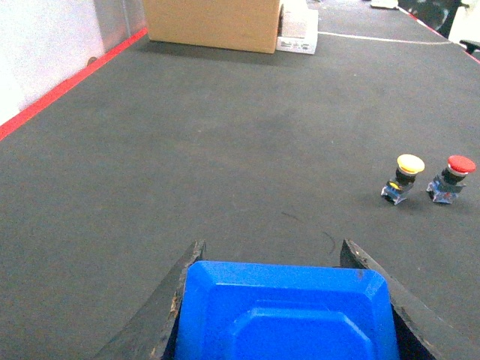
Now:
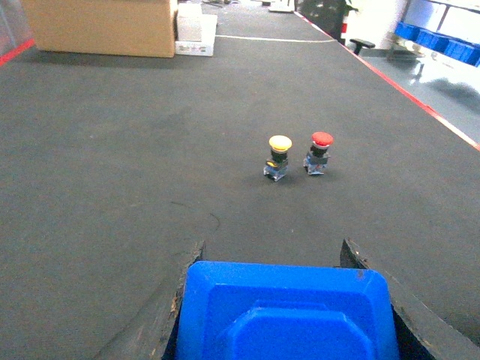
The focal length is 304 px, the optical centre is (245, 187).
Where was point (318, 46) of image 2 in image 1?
[430, 48]
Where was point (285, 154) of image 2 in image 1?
[413, 177]
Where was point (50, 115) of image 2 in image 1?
[161, 105]
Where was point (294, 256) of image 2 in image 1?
[423, 300]
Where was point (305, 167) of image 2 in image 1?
[429, 193]
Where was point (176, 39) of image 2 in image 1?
[279, 34]
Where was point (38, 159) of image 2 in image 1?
[152, 149]
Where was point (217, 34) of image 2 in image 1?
[318, 31]
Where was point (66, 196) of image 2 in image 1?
[178, 191]
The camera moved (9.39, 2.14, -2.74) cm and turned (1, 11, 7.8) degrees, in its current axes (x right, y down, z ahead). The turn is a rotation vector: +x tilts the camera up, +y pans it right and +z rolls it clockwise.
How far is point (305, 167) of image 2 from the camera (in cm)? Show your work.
Same point in image 1: (429, 193)
Lens distortion: small
Without the rotation = (429, 193) rotated by (-1, -11, -7.8) degrees = (356, 178)
Parallax in x = 356 - 305 = 51 px
Pixels from centre = 356 - 245 = 111 px
Depth = (focal length * move right - pixels from centre * move ahead) / parallax = (304 * 9.39 - 111 * (-2.74)) / 51 = (2854.56 - (-304.14)) / 51 = 3158.7 / 51 = 61.9 cm
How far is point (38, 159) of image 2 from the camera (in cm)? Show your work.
Same point in image 1: (152, 149)
Lens distortion: small
Without the rotation = (152, 149) rotated by (-1, -11, -7.8) degrees = (79, 170)
Parallax in x = 79 - 38 = 41 px
Pixels from centre = 79 - 245 = -166 px
Depth = (focal length * move right - pixels from centre * move ahead) / parallax = (304 * 9.39 - (-166) * (-2.74)) / 41 = (2854.56 - 454.84) / 41 = 2399.72 / 41 = 58.5 cm
